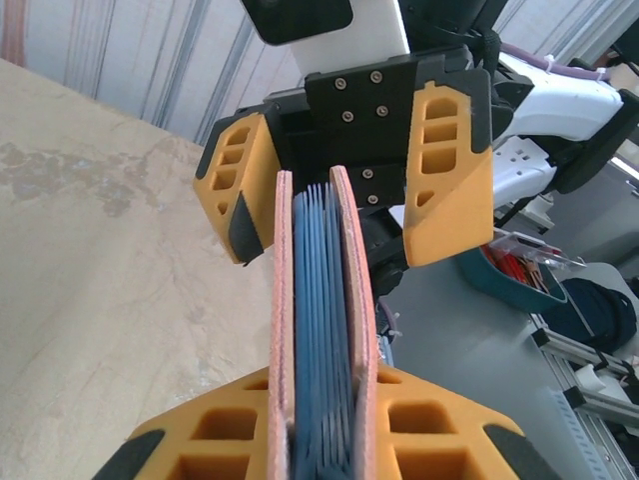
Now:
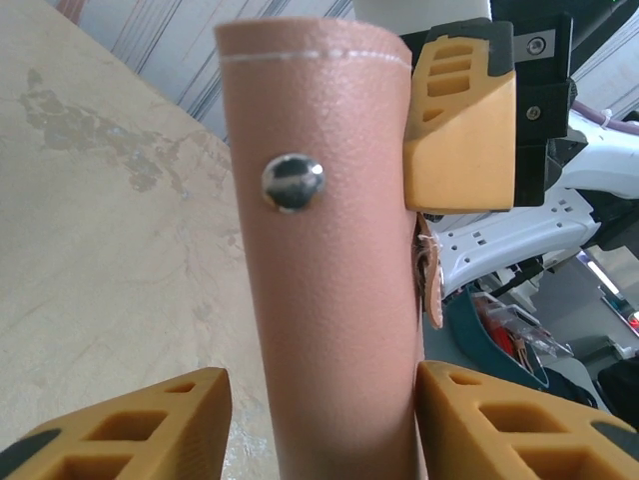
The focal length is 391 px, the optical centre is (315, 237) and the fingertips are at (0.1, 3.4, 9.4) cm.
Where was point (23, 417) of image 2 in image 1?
[47, 446]
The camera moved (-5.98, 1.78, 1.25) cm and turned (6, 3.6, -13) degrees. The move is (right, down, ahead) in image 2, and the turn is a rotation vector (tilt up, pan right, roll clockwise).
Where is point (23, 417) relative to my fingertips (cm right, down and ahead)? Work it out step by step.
Same point in image 1: (47, 446)
Lens distortion: small
Without the rotation = (47, 446) rotated by (-6, -3.6, 13) degrees = (-58, 436)
Disparity in x = -58 − 23 = -81 px
Pixels from centre = -58 − 315 = -373 px
Depth = (focal length × move right − pixels from centre × move ahead) / disparity = (391 × (-5.98) − (-373) × 1.25) / (-81) = (-2338.18 − (-466.25)) / (-81) = -1871.93 / (-81) = 23.1 cm
Right of the camera ≈ -17.5 cm
Down from the camera ≈ 10.8 cm
Offset = (right, down, depth) − fingertips = (-17.5, 10.8, 23.1) − (0.1, 3.4, 9.4) = (-17.6, 7.4, 13.7) cm
Between the fingers? no
